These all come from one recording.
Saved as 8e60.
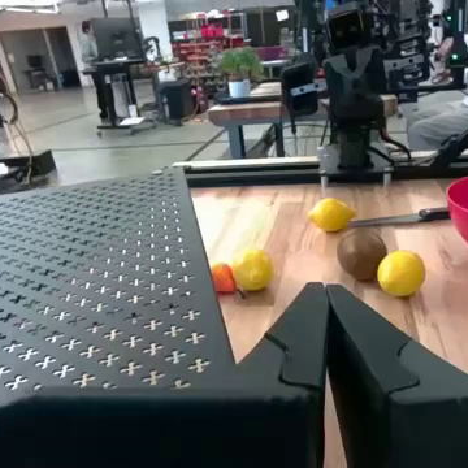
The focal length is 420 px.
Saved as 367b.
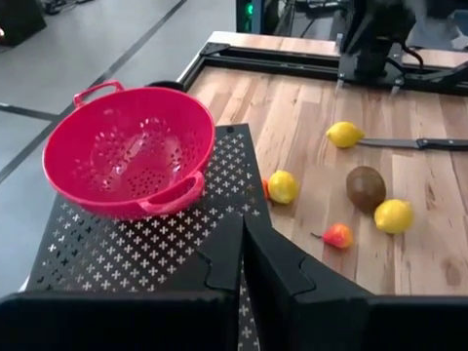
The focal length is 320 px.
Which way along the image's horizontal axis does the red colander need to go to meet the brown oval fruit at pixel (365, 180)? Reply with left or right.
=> right
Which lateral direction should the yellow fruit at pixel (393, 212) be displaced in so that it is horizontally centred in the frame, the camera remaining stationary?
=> left
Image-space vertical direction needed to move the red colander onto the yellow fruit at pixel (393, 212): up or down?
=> down
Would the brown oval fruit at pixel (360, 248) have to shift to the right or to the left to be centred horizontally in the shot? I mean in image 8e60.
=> left
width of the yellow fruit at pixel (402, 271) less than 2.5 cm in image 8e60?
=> no
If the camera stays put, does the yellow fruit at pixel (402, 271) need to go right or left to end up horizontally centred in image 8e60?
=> left
